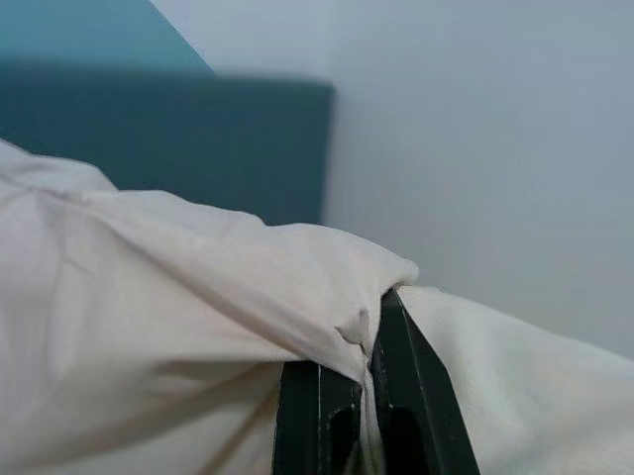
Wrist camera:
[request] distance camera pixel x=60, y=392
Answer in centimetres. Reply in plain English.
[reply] Looking through the camera, pixel x=60, y=392 is about 9.0 cm away.
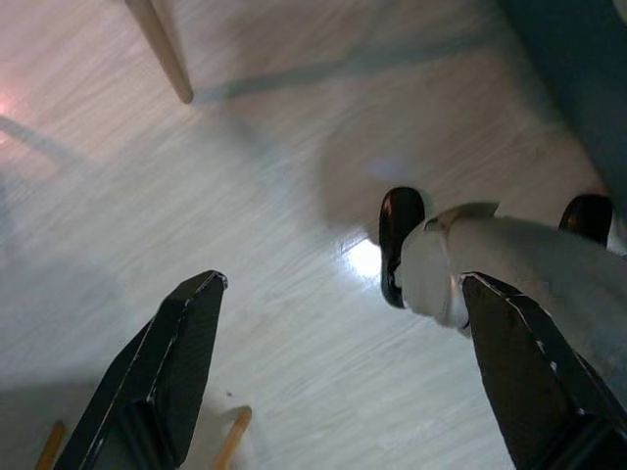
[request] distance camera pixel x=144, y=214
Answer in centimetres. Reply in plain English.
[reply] Looking through the camera, pixel x=144, y=214 is about 65.2 cm away.
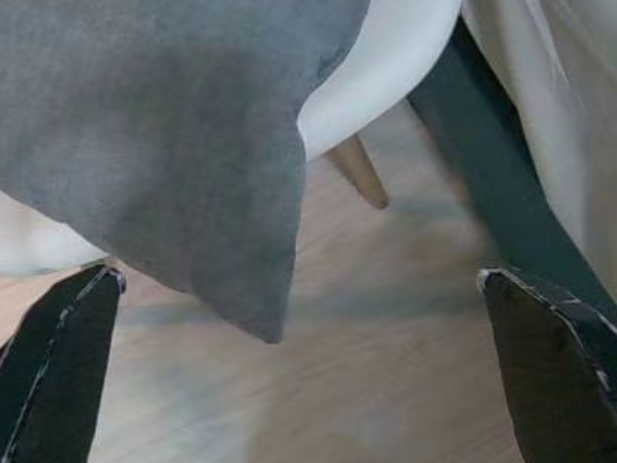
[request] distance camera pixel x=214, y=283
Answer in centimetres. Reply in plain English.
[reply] Looking through the camera, pixel x=214, y=283 is about 29.5 cm away.
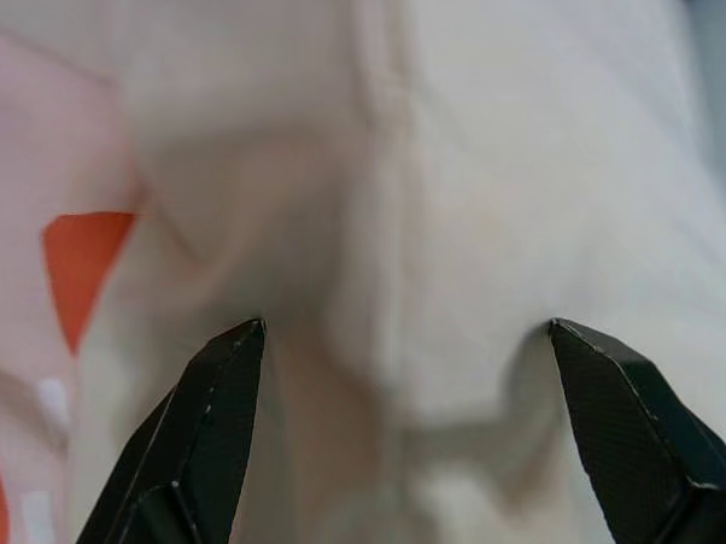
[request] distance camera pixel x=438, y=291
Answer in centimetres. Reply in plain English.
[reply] Looking through the camera, pixel x=438, y=291 is about 9.2 cm away.
